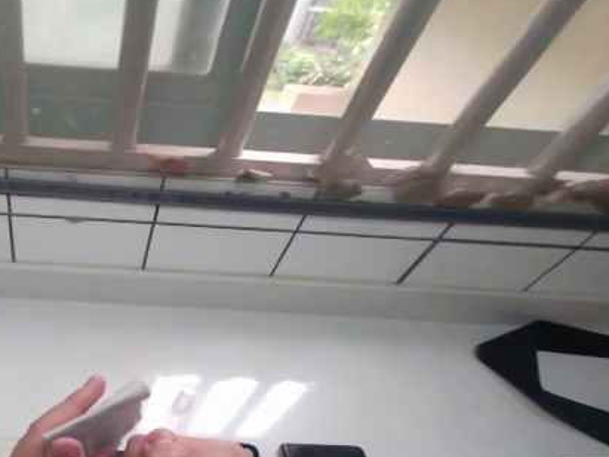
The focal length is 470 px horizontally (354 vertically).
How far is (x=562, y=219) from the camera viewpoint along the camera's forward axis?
0.65 metres

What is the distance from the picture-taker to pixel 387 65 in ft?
1.65

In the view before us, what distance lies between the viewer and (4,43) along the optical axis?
38.7 centimetres

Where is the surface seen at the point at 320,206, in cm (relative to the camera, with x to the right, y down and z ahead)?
(1.1, -2.7, 55.3)

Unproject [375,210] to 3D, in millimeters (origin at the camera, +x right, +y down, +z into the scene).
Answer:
(62, -19, 576)

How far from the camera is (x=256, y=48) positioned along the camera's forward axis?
1.514ft

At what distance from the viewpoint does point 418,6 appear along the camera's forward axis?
19.26 inches

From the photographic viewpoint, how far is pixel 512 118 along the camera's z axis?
1.01 m

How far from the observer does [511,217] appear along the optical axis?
0.63 metres

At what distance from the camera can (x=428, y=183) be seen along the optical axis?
0.56m

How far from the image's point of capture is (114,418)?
0.24m
